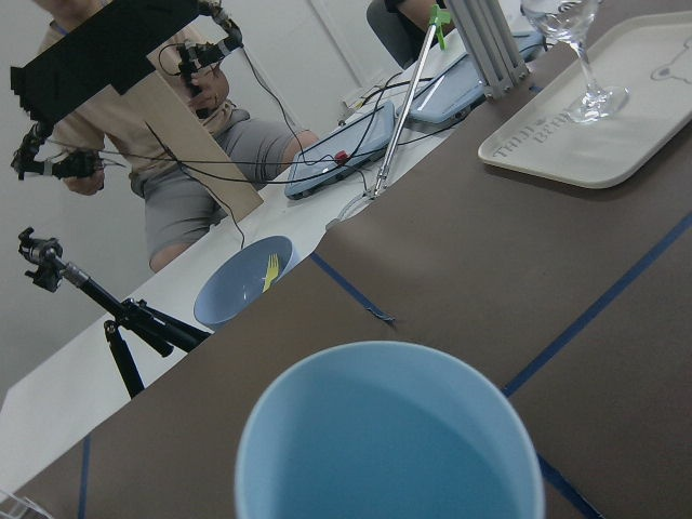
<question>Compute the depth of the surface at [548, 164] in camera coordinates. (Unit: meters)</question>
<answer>~0.576 m</answer>
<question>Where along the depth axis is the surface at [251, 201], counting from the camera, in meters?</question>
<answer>~1.284 m</answer>
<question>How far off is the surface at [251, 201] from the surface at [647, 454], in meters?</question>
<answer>~1.098 m</answer>
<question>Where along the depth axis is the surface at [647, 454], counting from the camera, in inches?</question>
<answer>~12.3 in</answer>
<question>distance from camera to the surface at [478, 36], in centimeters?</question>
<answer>~70.8 cm</answer>
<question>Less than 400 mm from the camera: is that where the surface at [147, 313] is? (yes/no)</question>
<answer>no</answer>
